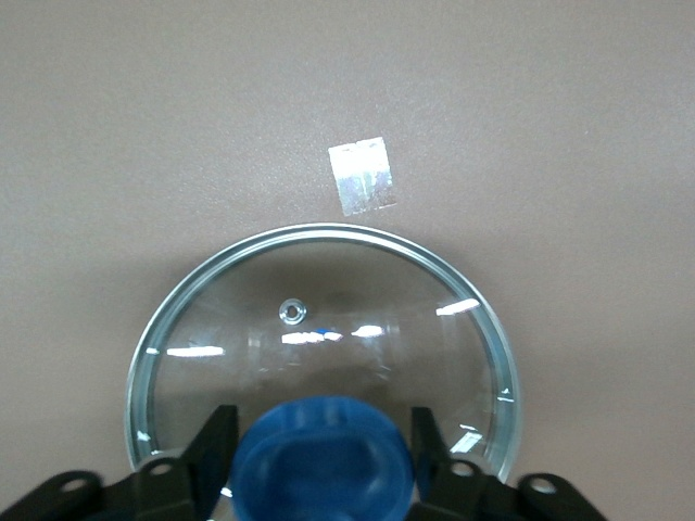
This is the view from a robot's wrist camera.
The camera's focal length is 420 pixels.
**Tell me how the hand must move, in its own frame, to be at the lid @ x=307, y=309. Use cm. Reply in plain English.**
Head 0.8 cm left, 4.1 cm up and 2.2 cm forward.

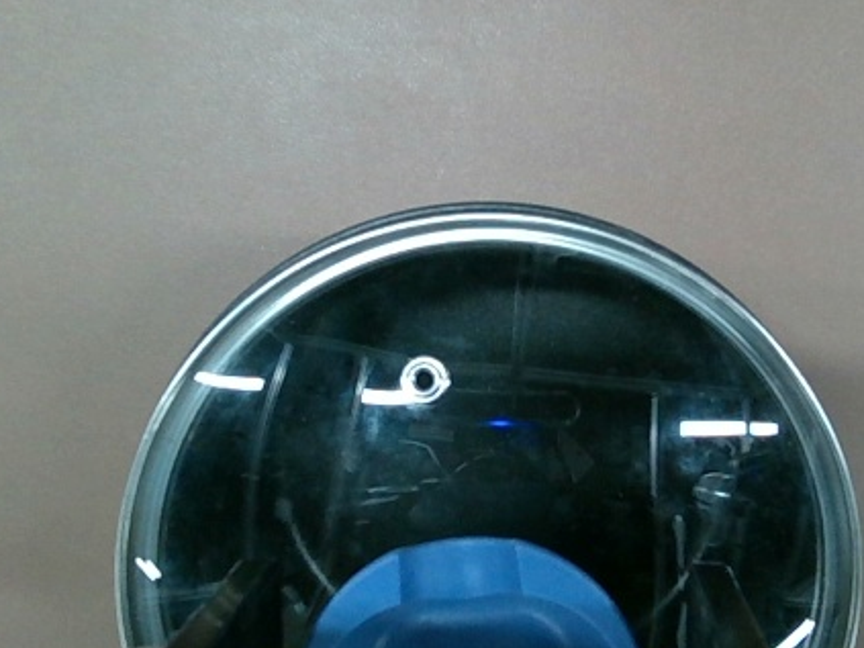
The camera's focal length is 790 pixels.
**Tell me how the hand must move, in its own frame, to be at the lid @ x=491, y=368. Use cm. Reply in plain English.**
Head 0.1 cm right, 4.3 cm up and 1.6 cm forward.

